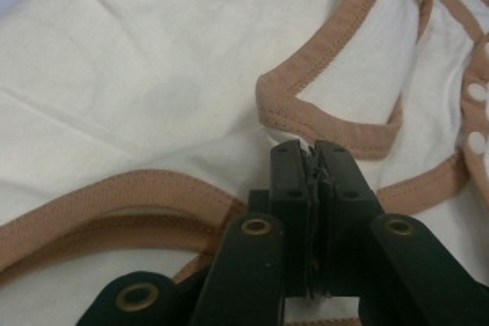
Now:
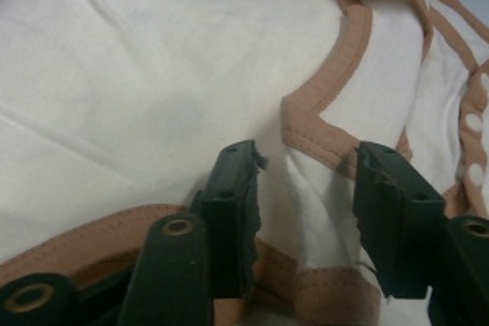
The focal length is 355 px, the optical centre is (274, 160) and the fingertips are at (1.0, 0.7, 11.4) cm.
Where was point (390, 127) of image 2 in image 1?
[380, 101]
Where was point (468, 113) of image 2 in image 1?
[471, 82]
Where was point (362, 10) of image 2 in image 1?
out of view
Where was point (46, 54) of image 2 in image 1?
[56, 45]
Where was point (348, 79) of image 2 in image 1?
[332, 57]
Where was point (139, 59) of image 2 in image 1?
[141, 46]
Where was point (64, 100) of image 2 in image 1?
[72, 85]
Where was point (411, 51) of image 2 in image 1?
[405, 27]
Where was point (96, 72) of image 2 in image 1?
[102, 59]
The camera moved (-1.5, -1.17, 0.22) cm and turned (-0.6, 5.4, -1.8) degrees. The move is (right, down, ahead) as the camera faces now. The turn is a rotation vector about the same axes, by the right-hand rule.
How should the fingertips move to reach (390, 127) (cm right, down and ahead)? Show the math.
In image 1: (380, 101)
Lens distortion: small
With the camera's turn undone = (380, 101) rotated by (0.6, -5.4, 1.8) degrees = (346, 101)
Disparity in x = 346 - 390 = -44 px
Pixels from centre = 346 - 274 = 72 px
Depth = (focal length * move right - pixels from centre * move ahead) / disparity = (355 * (-1.5) - 72 * 0.22) / (-44) = (-532.5 - 15.84) / (-44) = -548.34 / (-44) = 12.5 cm
Right of the camera = (x - centre x) * depth / focal length = (390 - 274) * 12.5 / 355 = 4.1 cm
Down from the camera = (y - centre y) * depth / focal length = (127 - 160) * 12.5 / 355 = -1.2 cm
From the fingertips = (right, down, depth) - fingertips = (4.1, -1.2, 12.5) - (1.0, 0.7, 11.4) = (3.1, -1.9, 1.1) cm
Between the fingers? no
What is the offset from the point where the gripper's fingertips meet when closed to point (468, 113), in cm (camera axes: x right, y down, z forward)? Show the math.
In image 1: (471, 82)
Lens distortion: small
With the camera's turn undone = (471, 82) rotated by (0.6, -5.4, 1.8) degrees = (432, 87)
Disparity in x = 432 - 468 = -36 px
Pixels from centre = 432 - 274 = 158 px
Depth = (focal length * move right - pixels from centre * move ahead) / disparity = (355 * (-1.5) - 158 * 0.22) / (-36) = (-532.5 - 34.76) / (-36) = -567.26 / (-36) = 15.8 cm
Right of the camera = (x - centre x) * depth / focal length = (468 - 274) * 15.8 / 355 = 8.6 cm
Down from the camera = (y - centre y) * depth / focal length = (113 - 160) * 15.8 / 355 = -2.1 cm
From the fingertips = (right, down, depth) - fingertips = (8.6, -2.1, 15.8) - (1.0, 0.7, 11.4) = (7.6, -2.8, 4.4) cm
Between the fingers? no
